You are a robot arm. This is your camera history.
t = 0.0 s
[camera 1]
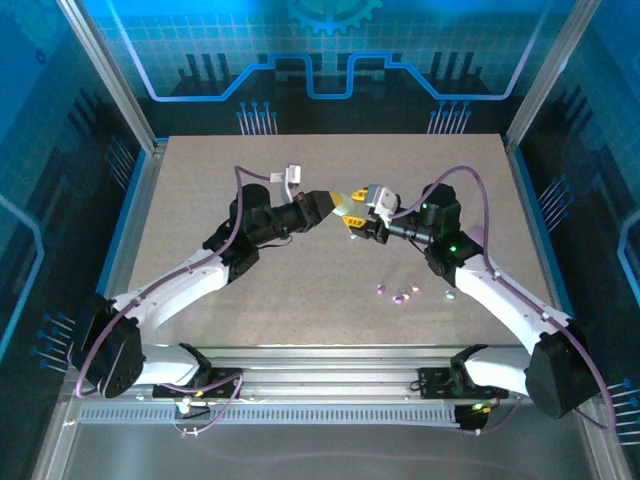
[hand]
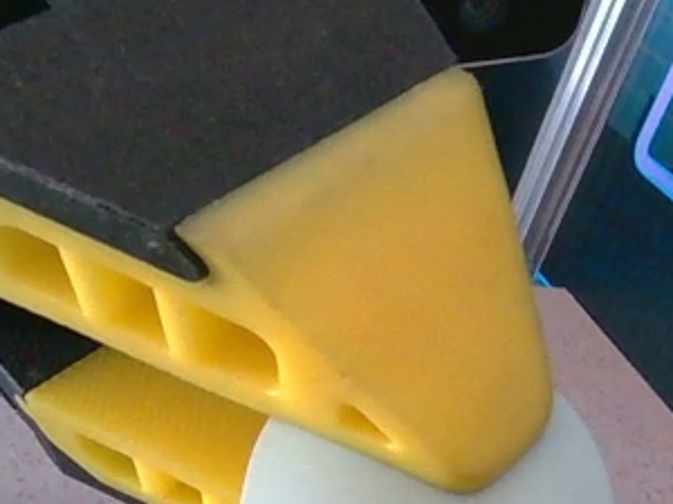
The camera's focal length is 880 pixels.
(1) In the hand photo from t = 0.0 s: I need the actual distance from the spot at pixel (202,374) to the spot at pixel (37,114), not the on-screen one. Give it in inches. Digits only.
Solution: 1.1
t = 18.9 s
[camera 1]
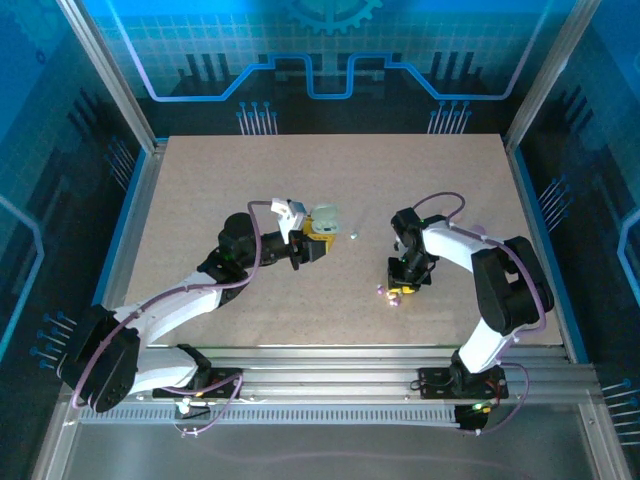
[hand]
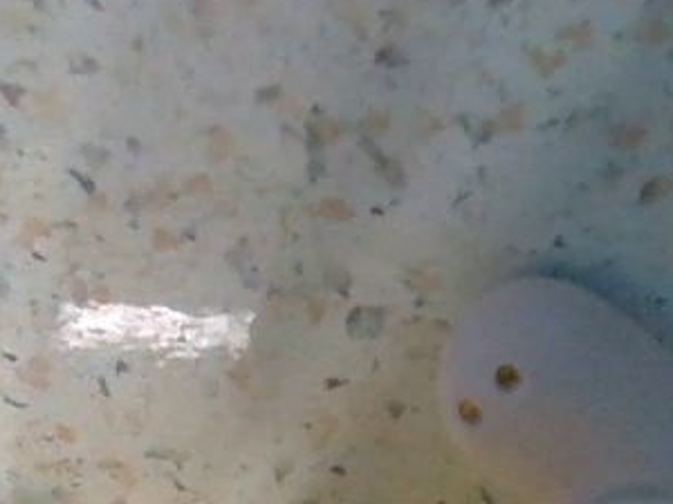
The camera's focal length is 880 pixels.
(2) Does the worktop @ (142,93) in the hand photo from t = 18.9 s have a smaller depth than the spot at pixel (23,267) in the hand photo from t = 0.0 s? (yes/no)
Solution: Yes
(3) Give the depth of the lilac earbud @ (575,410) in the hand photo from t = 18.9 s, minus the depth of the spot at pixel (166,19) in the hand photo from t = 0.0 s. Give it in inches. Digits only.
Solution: -0.9
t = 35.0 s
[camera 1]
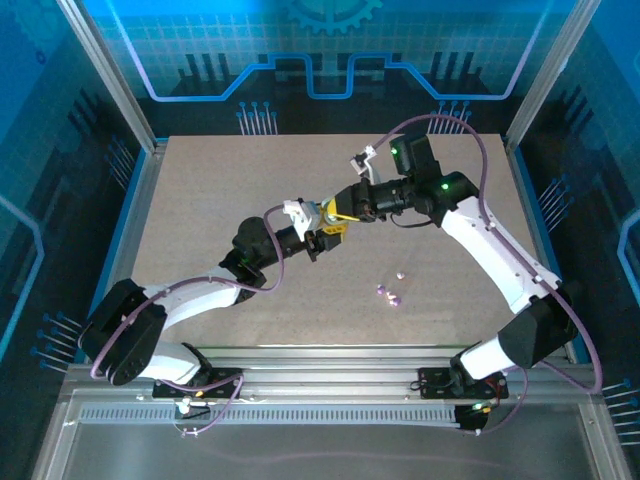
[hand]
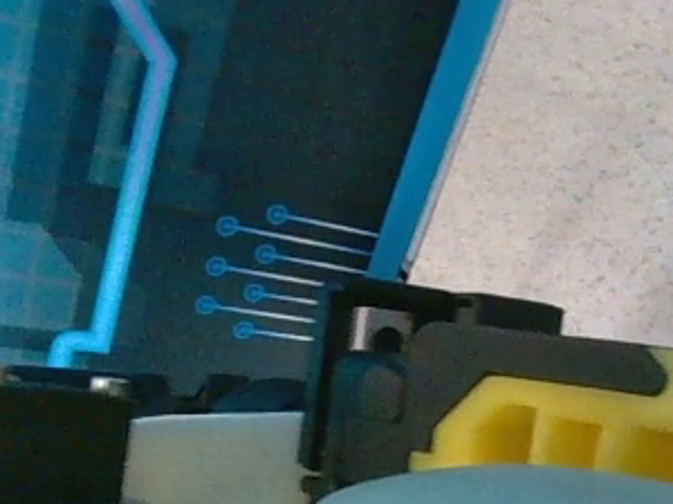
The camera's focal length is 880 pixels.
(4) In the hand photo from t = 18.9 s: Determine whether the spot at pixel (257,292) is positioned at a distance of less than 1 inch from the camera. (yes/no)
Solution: No
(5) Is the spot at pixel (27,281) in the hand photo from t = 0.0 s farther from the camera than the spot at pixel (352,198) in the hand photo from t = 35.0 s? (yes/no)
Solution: No
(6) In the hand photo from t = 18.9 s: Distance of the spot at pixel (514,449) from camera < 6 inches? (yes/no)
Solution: Yes
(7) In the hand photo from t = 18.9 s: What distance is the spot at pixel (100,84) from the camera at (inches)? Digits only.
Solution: 2.7
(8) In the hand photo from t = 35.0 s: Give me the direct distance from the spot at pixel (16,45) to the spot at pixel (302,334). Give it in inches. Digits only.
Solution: 13.0
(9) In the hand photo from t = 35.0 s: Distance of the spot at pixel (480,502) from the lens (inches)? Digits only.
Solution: 3.1
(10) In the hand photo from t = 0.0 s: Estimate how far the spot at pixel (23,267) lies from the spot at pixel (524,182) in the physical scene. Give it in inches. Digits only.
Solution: 32.7
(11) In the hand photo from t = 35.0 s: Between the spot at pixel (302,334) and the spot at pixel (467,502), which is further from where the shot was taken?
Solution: spot at pixel (302,334)
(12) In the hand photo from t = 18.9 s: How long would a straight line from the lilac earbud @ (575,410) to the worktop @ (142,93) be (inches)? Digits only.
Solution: 1.6
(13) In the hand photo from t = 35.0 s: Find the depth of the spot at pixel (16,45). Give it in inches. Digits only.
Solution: 25.6
